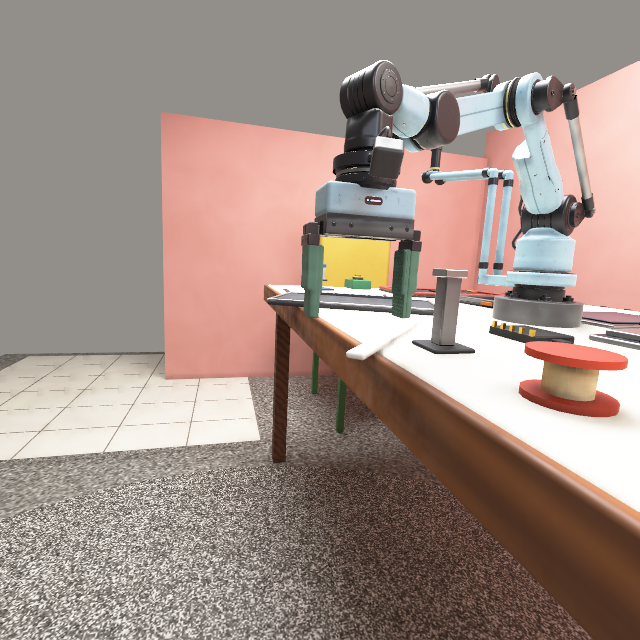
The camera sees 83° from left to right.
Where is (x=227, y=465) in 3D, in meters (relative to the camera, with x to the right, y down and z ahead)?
(-0.380, 0.597, 1.488)

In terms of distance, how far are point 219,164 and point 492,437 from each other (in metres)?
2.488

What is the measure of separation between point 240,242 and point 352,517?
71.89 inches

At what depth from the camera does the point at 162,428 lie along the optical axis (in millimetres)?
1770

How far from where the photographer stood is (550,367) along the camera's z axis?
28.0cm

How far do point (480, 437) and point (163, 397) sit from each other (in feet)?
7.280

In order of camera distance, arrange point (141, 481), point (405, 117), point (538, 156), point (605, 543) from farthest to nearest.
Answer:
point (141, 481), point (538, 156), point (405, 117), point (605, 543)

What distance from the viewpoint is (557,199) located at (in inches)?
25.95

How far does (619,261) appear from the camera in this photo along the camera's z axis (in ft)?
6.137

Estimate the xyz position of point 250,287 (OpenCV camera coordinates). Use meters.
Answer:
(-0.481, -0.225, 2.512)

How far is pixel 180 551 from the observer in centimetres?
104.3

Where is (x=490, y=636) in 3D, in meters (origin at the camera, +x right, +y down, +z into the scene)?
(0.397, 0.736, 0.844)

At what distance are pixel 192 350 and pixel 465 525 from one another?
1.921 meters

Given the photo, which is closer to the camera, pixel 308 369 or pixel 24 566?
pixel 24 566

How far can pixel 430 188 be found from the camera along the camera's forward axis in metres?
2.731

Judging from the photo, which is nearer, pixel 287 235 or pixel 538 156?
pixel 538 156

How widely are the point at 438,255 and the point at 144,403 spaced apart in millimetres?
2293

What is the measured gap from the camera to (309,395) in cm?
231.9

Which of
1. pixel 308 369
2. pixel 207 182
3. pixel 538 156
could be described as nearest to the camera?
pixel 538 156

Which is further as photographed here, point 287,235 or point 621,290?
point 287,235

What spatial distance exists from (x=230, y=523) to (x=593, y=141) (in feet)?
8.457

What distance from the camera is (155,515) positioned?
3.878 feet

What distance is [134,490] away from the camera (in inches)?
51.26
